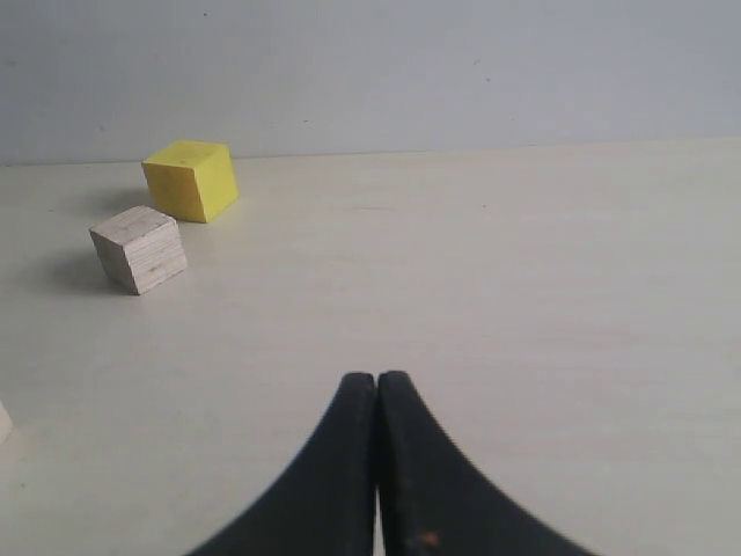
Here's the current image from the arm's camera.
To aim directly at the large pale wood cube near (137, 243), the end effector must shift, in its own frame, down.
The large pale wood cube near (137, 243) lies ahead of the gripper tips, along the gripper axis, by 0.331 meters.
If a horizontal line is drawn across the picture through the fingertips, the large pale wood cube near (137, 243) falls above it.
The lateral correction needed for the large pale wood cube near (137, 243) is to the left.
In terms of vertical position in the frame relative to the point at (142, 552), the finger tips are further up.
